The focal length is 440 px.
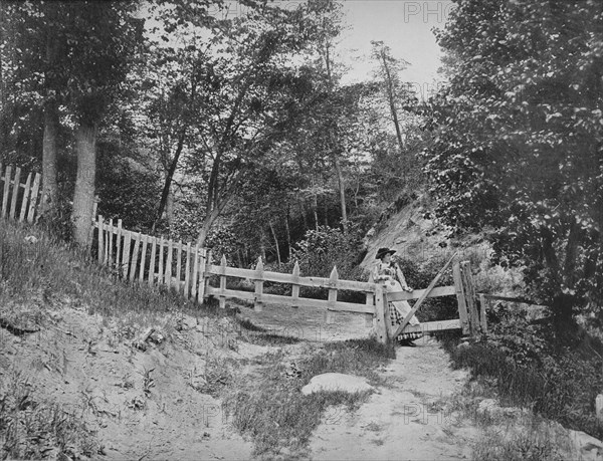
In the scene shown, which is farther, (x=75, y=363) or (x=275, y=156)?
(x=275, y=156)

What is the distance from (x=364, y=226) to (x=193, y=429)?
2154 cm

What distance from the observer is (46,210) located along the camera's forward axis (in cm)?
983

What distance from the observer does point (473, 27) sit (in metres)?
8.04

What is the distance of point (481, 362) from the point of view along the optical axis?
7492 mm

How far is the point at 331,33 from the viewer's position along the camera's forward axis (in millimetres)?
23172

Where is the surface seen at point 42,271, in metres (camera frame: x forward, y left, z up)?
(6.92, 4.11, -0.66)

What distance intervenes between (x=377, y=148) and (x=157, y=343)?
23643mm

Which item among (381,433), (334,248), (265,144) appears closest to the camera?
(381,433)

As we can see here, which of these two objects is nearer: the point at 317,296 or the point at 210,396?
the point at 210,396

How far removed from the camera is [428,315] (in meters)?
11.7

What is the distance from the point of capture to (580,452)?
16.8 ft

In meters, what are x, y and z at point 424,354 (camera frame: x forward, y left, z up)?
(8.92, -2.52, -2.53)

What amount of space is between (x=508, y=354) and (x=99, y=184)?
43.0ft

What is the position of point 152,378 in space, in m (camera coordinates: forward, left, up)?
(6.31, 2.16, -2.14)

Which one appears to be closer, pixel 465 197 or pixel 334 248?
pixel 465 197

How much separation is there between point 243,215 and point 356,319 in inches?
578

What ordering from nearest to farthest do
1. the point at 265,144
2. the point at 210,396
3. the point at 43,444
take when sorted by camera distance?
1. the point at 43,444
2. the point at 210,396
3. the point at 265,144

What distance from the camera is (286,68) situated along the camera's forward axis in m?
14.9

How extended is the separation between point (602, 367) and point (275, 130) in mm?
11246

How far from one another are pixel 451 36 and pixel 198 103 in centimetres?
840

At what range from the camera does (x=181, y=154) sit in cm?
1670

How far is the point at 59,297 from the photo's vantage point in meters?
6.68
